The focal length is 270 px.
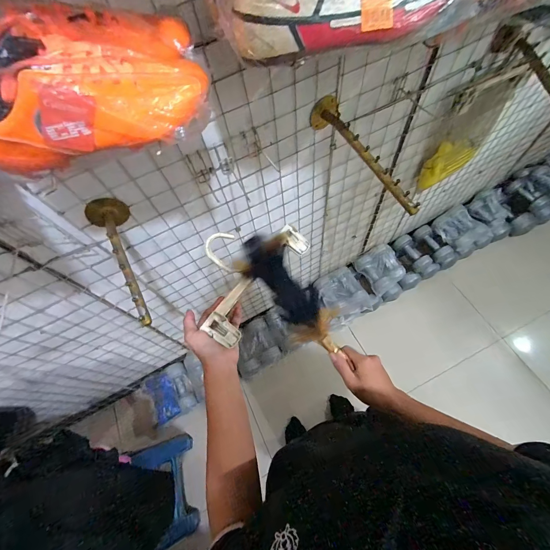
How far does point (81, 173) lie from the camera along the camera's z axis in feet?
1.510

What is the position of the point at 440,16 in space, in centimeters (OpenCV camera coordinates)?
(19.1, -29.9, 31.4)

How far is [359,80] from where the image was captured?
1.847 feet

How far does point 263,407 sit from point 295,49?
4.234ft

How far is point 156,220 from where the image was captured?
616mm

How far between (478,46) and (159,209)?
33.43 inches

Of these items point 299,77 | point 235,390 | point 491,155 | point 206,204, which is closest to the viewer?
point 235,390

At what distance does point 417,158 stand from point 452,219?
70.5 centimetres

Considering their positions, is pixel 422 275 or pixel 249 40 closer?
pixel 249 40

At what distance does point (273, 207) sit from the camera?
773 millimetres

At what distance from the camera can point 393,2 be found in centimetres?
29.1

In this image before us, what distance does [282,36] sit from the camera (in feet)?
0.906

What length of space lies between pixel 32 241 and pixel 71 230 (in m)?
0.063

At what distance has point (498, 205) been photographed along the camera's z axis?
1460 millimetres

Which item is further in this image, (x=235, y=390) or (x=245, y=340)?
(x=245, y=340)

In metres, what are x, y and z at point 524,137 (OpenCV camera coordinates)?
(1.106, -0.609, 1.206)

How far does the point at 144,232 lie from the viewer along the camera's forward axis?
2.051 feet

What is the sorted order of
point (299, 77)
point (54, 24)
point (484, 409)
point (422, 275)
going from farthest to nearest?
point (484, 409) → point (422, 275) → point (299, 77) → point (54, 24)

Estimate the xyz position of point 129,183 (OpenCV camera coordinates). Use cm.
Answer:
(-27.4, -17.2, 51.5)

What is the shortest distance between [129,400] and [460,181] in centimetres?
193.1

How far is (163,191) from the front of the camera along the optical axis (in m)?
0.562

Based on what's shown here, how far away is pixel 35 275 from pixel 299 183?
64.8 cm

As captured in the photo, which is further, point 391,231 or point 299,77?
point 391,231
